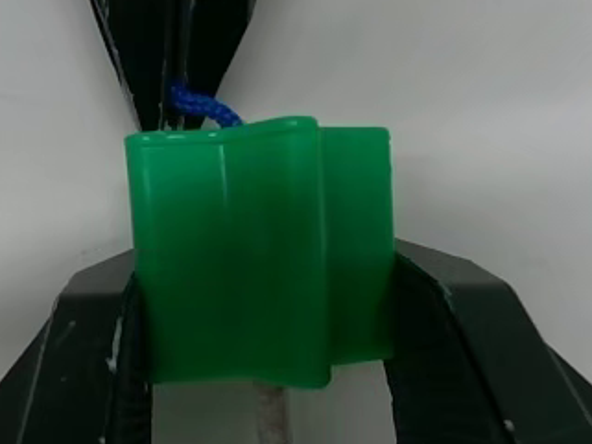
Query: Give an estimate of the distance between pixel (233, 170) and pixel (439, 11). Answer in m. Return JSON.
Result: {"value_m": 0.056}
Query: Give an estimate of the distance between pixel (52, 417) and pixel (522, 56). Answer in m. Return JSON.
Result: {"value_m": 0.096}
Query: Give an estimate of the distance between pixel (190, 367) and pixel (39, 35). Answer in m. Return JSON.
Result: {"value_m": 0.055}
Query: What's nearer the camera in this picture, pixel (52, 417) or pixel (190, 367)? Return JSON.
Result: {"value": "pixel (52, 417)"}
